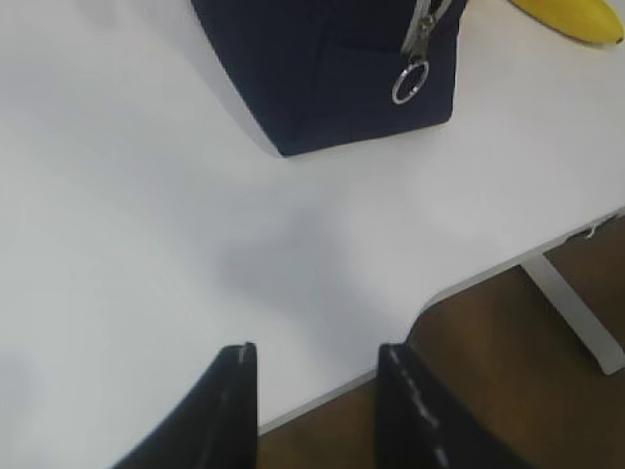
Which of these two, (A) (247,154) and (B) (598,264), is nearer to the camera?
(A) (247,154)

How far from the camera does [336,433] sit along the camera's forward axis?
1119 millimetres

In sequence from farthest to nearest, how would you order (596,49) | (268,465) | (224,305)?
1. (268,465)
2. (596,49)
3. (224,305)

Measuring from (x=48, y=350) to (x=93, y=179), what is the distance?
118mm

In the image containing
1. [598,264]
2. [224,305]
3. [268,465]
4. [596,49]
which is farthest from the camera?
[598,264]

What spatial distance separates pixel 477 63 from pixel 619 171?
0.139 meters

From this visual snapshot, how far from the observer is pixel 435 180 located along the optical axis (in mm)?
438

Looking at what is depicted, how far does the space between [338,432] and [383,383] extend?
1066 mm

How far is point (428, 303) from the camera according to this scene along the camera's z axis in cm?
39.1

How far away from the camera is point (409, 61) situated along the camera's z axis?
1.214 feet

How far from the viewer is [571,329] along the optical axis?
1.309 metres

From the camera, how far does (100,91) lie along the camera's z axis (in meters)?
0.447

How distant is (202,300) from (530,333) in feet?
3.510

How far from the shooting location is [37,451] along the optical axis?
1.004 ft

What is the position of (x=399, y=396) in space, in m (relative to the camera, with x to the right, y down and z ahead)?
(0.013, 0.025, 0.097)

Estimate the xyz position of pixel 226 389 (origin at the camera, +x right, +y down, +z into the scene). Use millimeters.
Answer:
(-13, 24, 97)

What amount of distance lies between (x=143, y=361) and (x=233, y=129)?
17.9 centimetres

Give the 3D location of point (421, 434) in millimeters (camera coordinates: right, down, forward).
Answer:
(15, 27, 86)

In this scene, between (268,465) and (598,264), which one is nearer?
(268,465)

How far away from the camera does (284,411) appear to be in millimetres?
333

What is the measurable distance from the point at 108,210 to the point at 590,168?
337 mm

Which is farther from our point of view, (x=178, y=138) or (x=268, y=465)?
(x=268, y=465)

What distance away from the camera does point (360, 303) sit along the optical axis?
37.5cm
